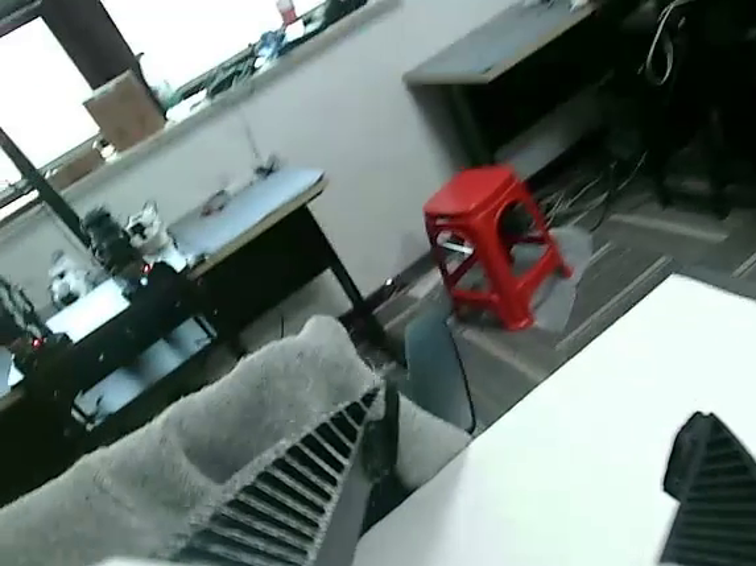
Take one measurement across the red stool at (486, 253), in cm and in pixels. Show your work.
Physical size: about 38.5 cm
Edges: (443, 277), (544, 223)
Size in the image = sqrt((544 - 443)^2 + (277 - 223)^2) = 115 px
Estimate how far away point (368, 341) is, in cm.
223.6
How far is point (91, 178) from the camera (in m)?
1.86
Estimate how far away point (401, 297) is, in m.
2.41
